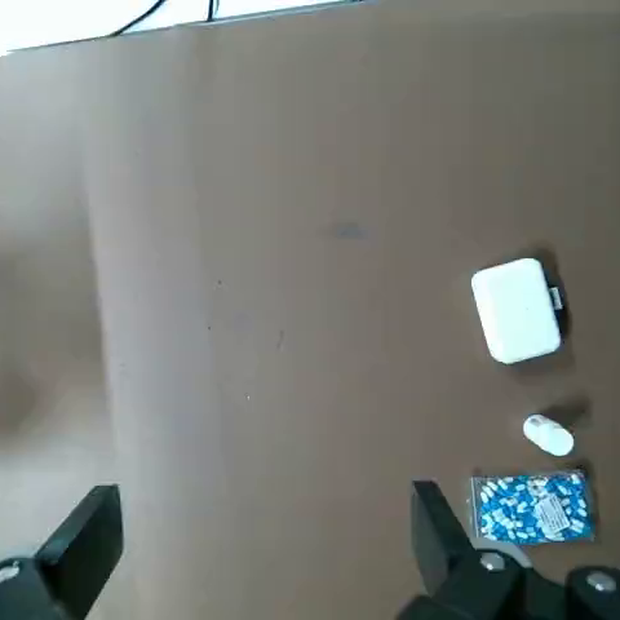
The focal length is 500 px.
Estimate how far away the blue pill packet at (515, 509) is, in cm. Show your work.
Actual span ≈ 14.0 cm
Edges: (471, 512), (592, 505)
Apparent span = √((592 − 471)² + (512 − 505)²) = 121 px
Depth = focal length × actual span / apparent span = 500 × 14.0 / 121 = 57.9 cm
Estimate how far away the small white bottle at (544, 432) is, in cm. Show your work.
Actual span ≈ 5.7 cm
Edges: (526, 420), (570, 450)
Apparent span = √((570 − 526)² + (450 − 420)²) = 53 px
Depth = focal length × actual span / apparent span = 500 × 5.7 / 53 = 53.8 cm
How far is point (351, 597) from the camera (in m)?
0.597
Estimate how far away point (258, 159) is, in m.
0.587
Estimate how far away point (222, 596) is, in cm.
60.4
